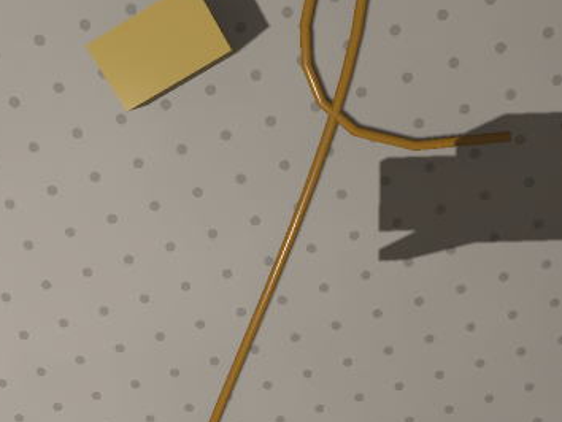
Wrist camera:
- what depth is the block at (162,46) at
Roughly is fine.
- The block at (162,46) sits about 7 inches away.
- Please report the distance between the lens and the spot at pixel (464,207). Roughly is fine.
- 9 inches, roughly.
- What is the depth value of the spot at pixel (53,392)? Roughly is fine.
- I'd say 10 inches.
- Depth check: which is nearer the camera, the spot at pixel (537,270) or the spot at pixel (216,42)?
- Pretty sure it's the spot at pixel (216,42).
